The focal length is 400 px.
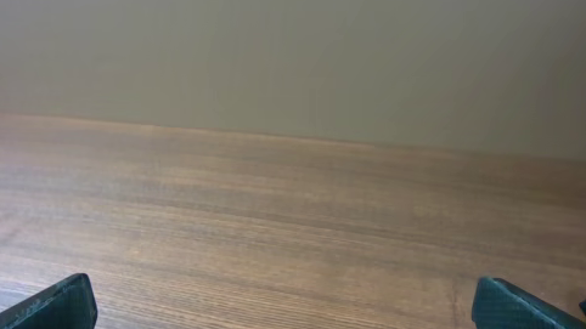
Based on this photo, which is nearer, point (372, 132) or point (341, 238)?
point (341, 238)

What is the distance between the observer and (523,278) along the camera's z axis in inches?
14.15

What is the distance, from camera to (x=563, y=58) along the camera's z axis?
50.0 centimetres

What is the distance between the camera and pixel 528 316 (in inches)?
3.00

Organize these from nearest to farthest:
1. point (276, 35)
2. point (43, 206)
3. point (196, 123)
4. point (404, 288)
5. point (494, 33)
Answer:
point (404, 288) → point (43, 206) → point (494, 33) → point (276, 35) → point (196, 123)

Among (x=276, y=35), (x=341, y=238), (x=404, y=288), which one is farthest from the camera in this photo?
(x=276, y=35)

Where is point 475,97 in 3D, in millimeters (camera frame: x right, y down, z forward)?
(256, -94, 548)

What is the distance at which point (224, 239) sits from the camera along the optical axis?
40.8 cm

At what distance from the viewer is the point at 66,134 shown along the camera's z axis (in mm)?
647

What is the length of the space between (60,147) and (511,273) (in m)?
0.622

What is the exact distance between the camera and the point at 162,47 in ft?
2.005

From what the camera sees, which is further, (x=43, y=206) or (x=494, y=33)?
(x=494, y=33)

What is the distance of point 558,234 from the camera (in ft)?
1.359

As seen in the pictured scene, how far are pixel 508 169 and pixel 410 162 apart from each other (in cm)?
13.2

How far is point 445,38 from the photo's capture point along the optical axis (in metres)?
0.519

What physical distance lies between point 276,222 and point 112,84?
41.9cm

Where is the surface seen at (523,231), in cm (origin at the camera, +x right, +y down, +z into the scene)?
(24.6, 7.1, 42.1)

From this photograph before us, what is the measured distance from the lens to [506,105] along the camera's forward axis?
0.544 meters

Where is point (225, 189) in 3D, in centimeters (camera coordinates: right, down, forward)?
(-8.4, 3.1, 49.2)

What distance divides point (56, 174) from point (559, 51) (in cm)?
68.2

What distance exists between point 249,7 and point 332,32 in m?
0.123

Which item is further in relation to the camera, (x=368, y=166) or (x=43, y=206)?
(x=368, y=166)

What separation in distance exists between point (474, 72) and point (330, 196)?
266 millimetres
